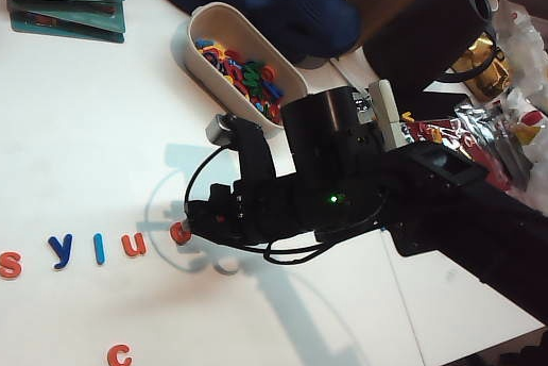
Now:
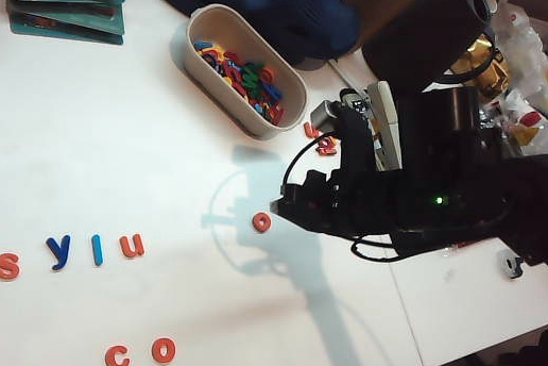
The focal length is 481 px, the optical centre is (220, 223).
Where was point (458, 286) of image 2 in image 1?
[459, 286]
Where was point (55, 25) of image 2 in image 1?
[56, 23]
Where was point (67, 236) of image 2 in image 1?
[69, 235]
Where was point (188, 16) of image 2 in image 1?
[189, 14]
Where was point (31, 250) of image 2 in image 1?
[33, 249]
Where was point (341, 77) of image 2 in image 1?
[342, 75]
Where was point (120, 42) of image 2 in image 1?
[121, 40]
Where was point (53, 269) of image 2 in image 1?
[55, 268]
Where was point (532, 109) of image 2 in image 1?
[533, 107]
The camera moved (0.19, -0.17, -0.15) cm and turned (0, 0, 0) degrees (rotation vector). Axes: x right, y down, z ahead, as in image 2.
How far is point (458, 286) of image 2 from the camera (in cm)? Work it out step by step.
In image 1: (459, 286)
Lens distortion: small
Without the rotation = (459, 286) rotated by (0, 0, 0) degrees = (459, 286)
Parallax in x = 459 - 458 = 1 px, too small to triangulate
Depth by eye ≈ 76.2 cm
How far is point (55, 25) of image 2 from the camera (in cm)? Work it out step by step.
In image 1: (56, 23)
Lens distortion: small
Without the rotation = (56, 23) rotated by (0, 0, 0) degrees = (56, 23)
Parallax in y = 23 - 25 = -2 px, too small to triangulate
Depth by eye ≈ 56.1 cm
